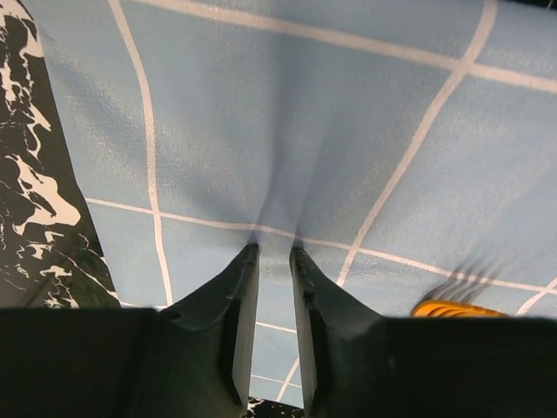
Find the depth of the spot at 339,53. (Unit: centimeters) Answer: 9cm.
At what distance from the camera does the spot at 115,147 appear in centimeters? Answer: 12cm.
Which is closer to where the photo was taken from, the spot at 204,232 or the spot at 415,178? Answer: The spot at 415,178.
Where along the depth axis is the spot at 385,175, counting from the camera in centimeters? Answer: 11cm.
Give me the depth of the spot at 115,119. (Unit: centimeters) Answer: 11cm.
